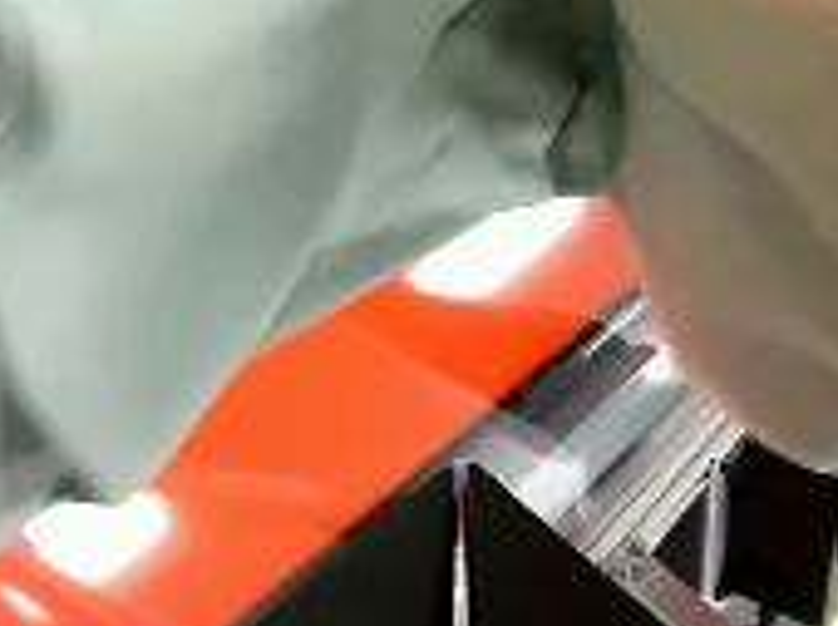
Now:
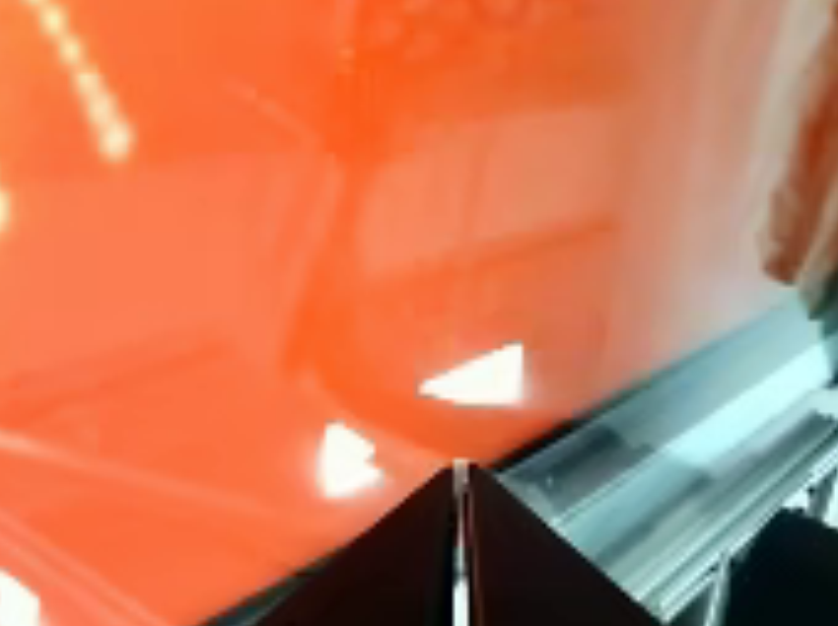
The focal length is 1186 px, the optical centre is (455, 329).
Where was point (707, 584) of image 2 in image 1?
[702, 488]
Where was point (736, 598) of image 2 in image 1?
[738, 491]
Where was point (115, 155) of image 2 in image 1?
out of view
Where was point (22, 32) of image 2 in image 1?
out of view
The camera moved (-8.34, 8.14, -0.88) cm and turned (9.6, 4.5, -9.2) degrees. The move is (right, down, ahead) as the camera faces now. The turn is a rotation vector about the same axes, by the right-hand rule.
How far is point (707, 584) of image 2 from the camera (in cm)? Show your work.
In image 1: (702, 488)
Lens distortion: small
Corrected for the turn = (702, 488) rotated by (-9.6, -4.5, 9.2) degrees = (569, 724)
Disparity in y = 724 - 584 = 140 px
Pixels from centre = 724 - 329 = 395 px
Depth = (focal length * move down - pixels from centre * move ahead) / disparity = (1186 * 8.14 - 395 * (-0.88)) / 140 = (9654.04 - (-347.6)) / 140 = 10001.64 / 140 = 71.4 cm
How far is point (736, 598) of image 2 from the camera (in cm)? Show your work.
In image 1: (738, 491)
Lens distortion: small
Corrected for the turn = (738, 491) rotated by (-9.6, -4.5, 9.2) degrees = (604, 733)
Disparity in y = 733 - 598 = 135 px
Pixels from centre = 733 - 329 = 404 px
Depth = (focal length * move down - pixels from centre * move ahead) / disparity = (1186 * 8.14 - 404 * (-0.88)) / 135 = (9654.04 - (-355.52)) / 135 = 10009.56 / 135 = 74.1 cm
